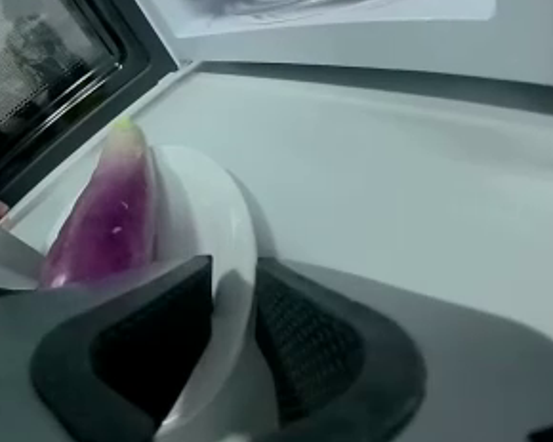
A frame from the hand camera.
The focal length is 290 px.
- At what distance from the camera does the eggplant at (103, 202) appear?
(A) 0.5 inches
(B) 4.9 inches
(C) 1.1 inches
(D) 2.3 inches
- B
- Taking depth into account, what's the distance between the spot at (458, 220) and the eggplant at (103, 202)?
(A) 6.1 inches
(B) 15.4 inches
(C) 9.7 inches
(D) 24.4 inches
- A
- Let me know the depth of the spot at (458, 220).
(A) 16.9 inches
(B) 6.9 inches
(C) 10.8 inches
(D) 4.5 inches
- D
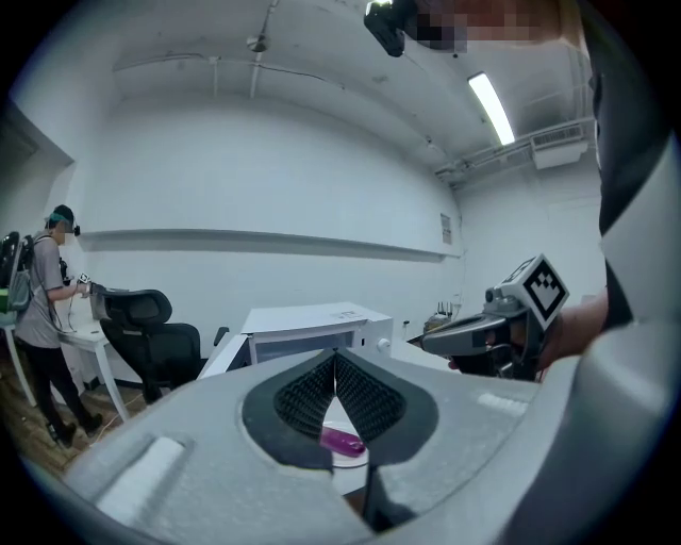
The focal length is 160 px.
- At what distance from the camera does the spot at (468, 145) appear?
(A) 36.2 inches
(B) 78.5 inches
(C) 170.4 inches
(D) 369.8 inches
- B
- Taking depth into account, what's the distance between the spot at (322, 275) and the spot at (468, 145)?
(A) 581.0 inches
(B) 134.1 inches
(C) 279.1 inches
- B
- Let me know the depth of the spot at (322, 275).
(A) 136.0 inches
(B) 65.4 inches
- B
